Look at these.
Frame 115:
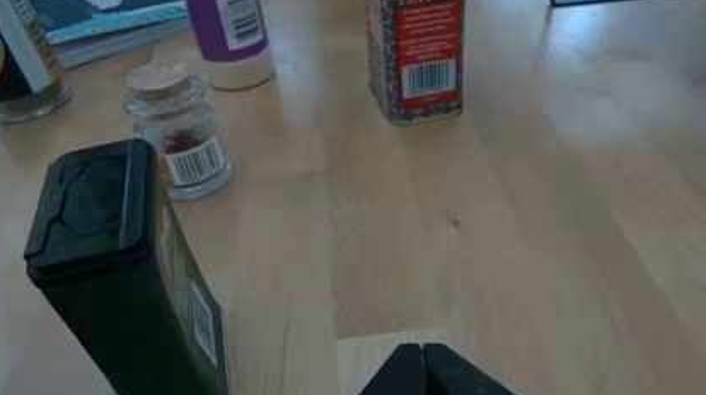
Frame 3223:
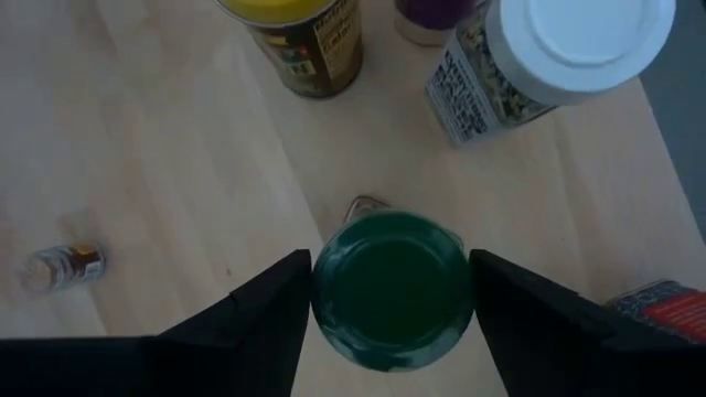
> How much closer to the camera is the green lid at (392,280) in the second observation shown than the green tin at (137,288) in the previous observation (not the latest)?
0.06 metres
